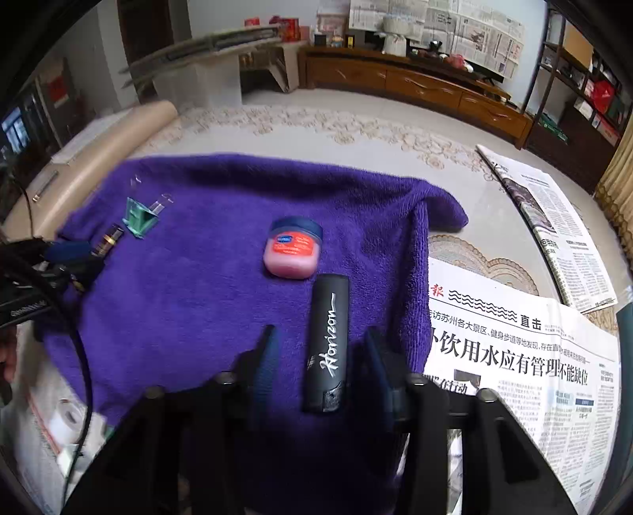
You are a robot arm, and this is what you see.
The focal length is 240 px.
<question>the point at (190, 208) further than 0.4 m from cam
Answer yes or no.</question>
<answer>no</answer>
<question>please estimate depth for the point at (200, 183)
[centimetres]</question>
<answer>20.1 cm</answer>
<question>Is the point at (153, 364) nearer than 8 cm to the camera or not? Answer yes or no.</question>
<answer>no</answer>
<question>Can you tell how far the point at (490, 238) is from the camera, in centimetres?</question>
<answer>18.6 cm</answer>
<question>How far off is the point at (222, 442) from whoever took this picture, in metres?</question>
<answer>0.049 m</answer>
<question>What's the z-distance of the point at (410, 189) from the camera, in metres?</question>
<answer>0.154 m</answer>
